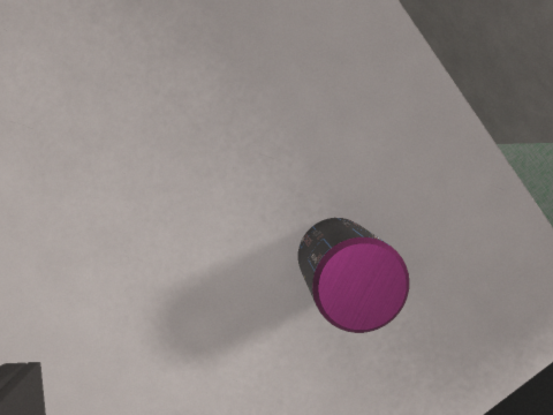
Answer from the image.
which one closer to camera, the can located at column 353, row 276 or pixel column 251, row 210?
It's the can located at column 353, row 276.
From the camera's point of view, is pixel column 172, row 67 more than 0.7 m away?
no
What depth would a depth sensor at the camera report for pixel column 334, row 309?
About 0.346 m from the camera.
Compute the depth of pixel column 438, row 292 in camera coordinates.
Around 0.466 m.
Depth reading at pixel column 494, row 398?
0.484 m or so.
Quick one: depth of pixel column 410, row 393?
About 0.477 m from the camera.
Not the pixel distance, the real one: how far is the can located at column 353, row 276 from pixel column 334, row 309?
About 0.029 m, straight-line.
